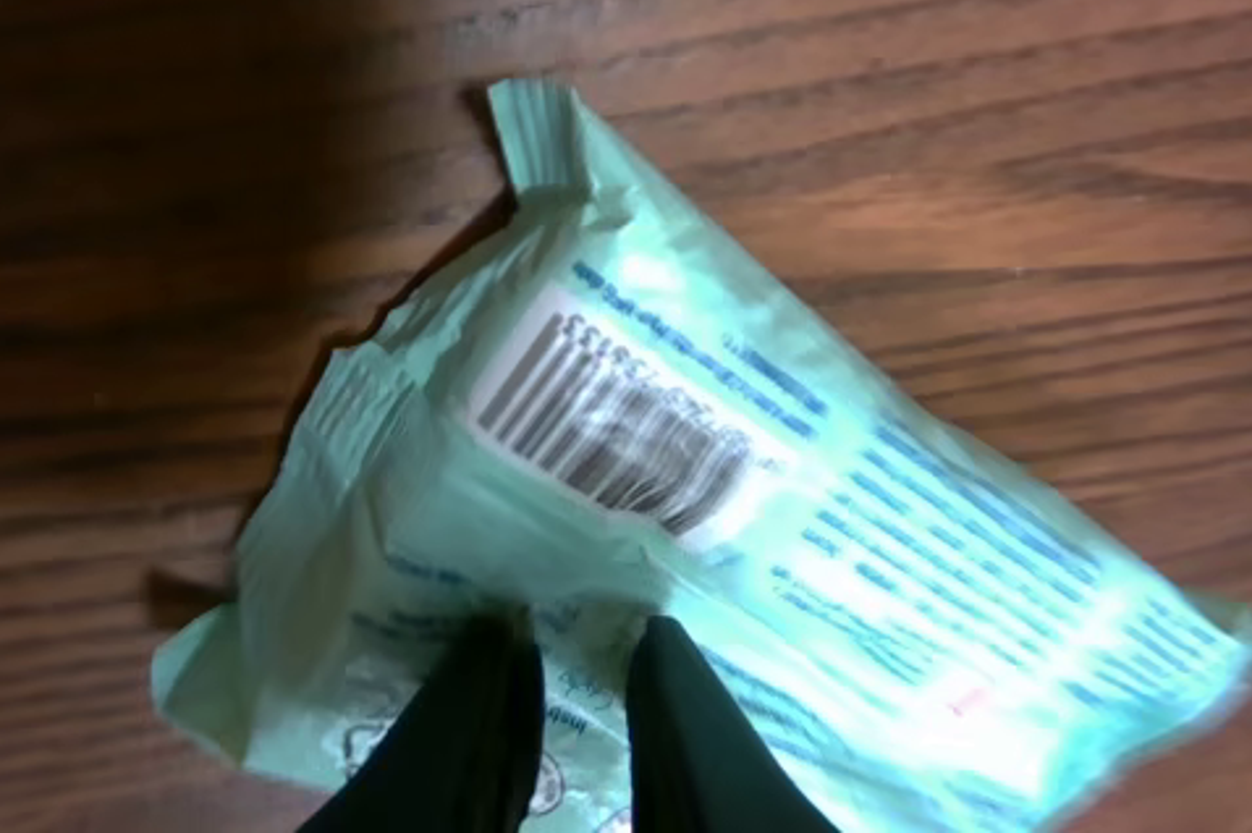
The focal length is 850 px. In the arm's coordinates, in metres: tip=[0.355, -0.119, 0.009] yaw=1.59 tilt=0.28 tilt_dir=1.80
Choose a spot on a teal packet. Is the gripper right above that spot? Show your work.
Teal packet: pixel (603, 449)
Spot straight below the gripper: (549, 664)
Error right in the picture ≈ 0.005 m
Error up in the picture ≈ 0.025 m
Picture right, in the arm's axes = (cos(yaw), sin(yaw)) = (cos(1.59), sin(1.59)) = (-0.019, 1.000)
Picture up, in the arm's axes = (-sin(yaw), cos(yaw)) = (-1.000, -0.019)
Move = error right · picture right + error up · picture up = 0.005 · (-0.019, 1.000) + 0.025 · (-1.000, -0.019) = (-0.025, 0.005) m
New position = tip + move = (0.355, -0.119) + (-0.025, 0.005) = (0.330, -0.114) m
Length of the move = √((-0.025)² + 0.005²) = 0.025 m
Lined up (within 0.02 m)? 0.025 ≥ 0.02, so no
